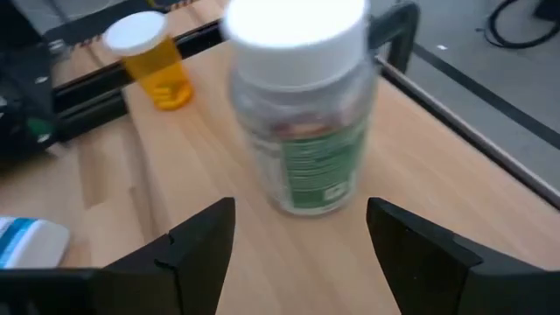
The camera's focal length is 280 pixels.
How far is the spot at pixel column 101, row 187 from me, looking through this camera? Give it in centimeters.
I'd say 26.6 cm.
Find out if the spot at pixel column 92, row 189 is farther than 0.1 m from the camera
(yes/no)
yes
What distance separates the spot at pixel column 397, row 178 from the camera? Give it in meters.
About 0.180 m from the camera.
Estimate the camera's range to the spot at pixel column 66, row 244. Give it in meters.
The depth is 0.231 m.
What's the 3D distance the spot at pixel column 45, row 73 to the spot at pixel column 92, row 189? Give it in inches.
I get 7.3 in.
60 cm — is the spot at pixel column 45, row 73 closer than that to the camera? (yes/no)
yes
